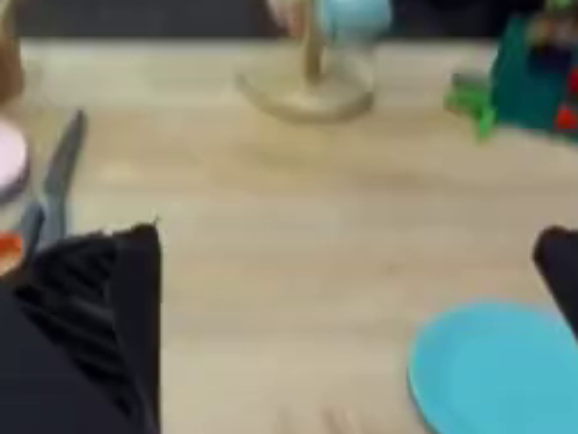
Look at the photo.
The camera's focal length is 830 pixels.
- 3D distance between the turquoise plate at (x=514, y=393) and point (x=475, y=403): 0.02 metres.
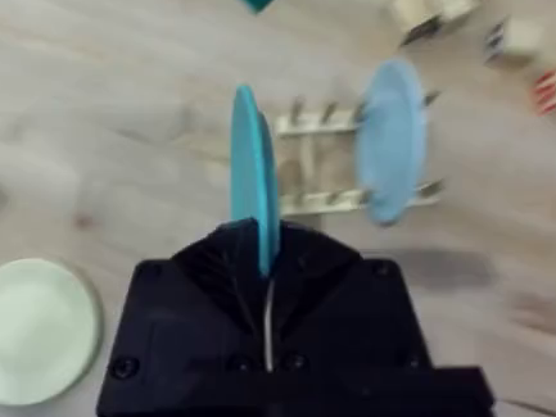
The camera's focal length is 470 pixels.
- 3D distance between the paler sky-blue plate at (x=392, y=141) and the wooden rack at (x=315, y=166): 0.09 metres.
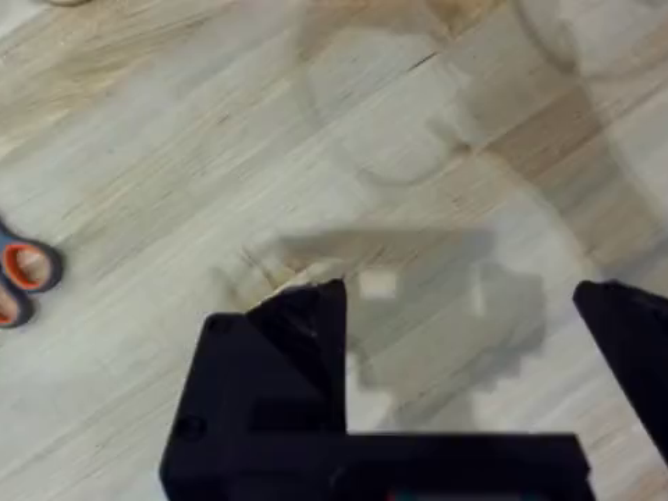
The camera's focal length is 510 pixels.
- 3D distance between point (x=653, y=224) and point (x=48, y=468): 0.54 metres.
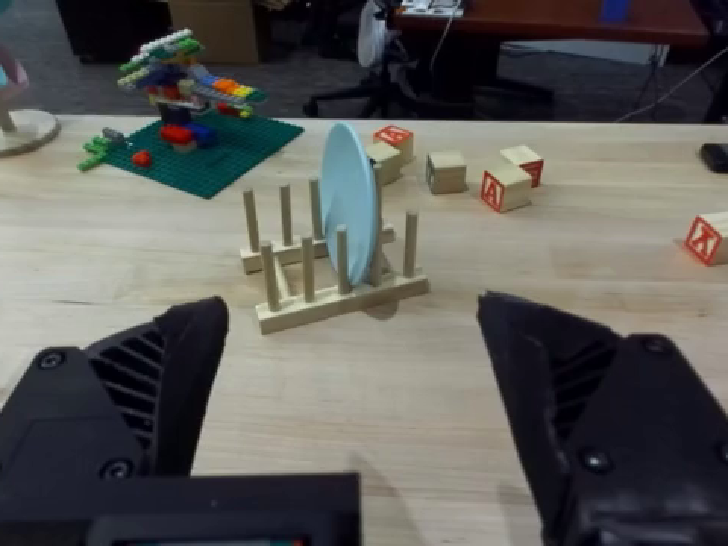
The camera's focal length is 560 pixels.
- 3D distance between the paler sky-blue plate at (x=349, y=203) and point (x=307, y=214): 0.13 metres.
